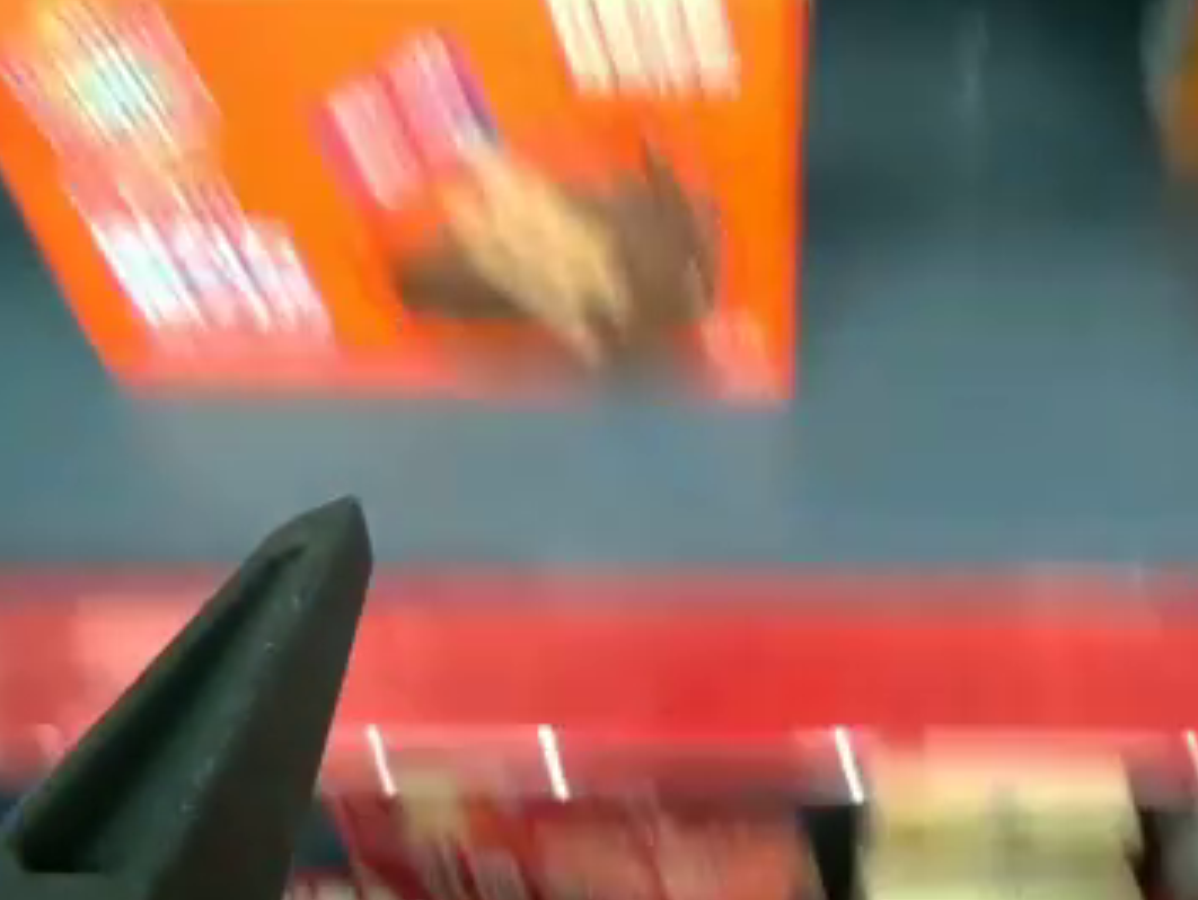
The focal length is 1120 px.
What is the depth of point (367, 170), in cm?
27.0
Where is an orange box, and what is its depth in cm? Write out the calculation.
Location: (384, 181)
Opposite edges: (8, 182), (796, 182)
Span in the image = 796 - 8 = 788 px
True span ~ 19.6 cm
Depth = focal length * true span / span in the image = 1120 * 19.6 / 788 = 27.9 cm
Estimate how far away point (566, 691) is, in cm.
24.7
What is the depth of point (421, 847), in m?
0.553
